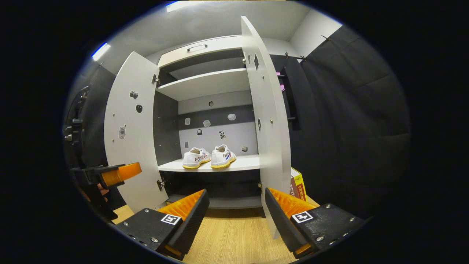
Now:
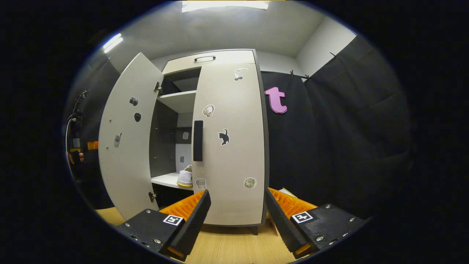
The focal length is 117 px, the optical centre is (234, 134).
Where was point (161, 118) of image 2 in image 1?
[162, 108]
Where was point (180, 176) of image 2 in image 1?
[185, 159]
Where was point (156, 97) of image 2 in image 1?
[155, 88]
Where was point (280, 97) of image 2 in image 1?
[278, 78]
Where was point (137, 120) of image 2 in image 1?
[139, 111]
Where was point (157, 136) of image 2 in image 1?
[160, 125]
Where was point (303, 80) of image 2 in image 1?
[299, 60]
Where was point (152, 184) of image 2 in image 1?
[160, 172]
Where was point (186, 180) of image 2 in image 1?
[191, 162]
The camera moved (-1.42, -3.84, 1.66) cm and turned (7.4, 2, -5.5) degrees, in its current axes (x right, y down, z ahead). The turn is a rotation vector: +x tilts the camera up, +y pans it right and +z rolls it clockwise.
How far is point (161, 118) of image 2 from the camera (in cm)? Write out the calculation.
Same point in image 1: (162, 108)
Lens distortion: too large to triangulate
Estimated depth ≈ 53.9 cm
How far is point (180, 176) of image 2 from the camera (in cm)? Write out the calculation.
Same point in image 1: (185, 159)
Lens distortion: too large to triangulate
Estimated depth ≈ 39.6 cm
